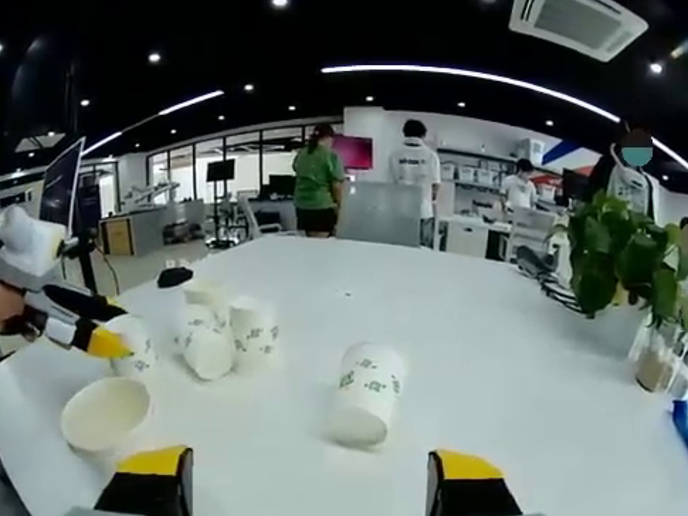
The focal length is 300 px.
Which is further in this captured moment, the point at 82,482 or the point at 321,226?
the point at 321,226

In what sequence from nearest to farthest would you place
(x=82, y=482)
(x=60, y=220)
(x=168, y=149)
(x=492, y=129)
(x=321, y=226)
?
1. (x=82, y=482)
2. (x=60, y=220)
3. (x=321, y=226)
4. (x=492, y=129)
5. (x=168, y=149)

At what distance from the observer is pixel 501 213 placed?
394.7cm

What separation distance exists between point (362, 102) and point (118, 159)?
494.4cm

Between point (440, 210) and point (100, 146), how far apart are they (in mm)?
6175

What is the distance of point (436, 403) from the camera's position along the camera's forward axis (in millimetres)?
294

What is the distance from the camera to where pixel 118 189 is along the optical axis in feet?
15.503

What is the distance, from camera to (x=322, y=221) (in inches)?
98.87

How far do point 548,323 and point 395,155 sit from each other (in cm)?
220.9

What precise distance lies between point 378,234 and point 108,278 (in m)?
3.571

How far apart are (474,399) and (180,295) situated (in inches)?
23.12

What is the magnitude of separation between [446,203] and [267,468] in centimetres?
309.7

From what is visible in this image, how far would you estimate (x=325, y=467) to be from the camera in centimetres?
20.6

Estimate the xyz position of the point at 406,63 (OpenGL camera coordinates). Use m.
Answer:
(0.832, 2.460, -3.088)

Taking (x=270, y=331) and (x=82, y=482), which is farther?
(x=270, y=331)

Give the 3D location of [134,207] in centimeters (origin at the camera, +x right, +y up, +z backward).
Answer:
(-362.8, 106.8, -429.8)

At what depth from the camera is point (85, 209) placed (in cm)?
414.8

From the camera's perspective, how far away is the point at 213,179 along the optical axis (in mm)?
4343

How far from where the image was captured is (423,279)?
74.9cm

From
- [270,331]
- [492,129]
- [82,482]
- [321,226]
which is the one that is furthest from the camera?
[492,129]

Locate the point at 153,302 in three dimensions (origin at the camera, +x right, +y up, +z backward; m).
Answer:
(-0.396, -0.081, -0.530)

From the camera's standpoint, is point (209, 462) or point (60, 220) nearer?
point (209, 462)

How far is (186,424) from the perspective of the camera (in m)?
0.232
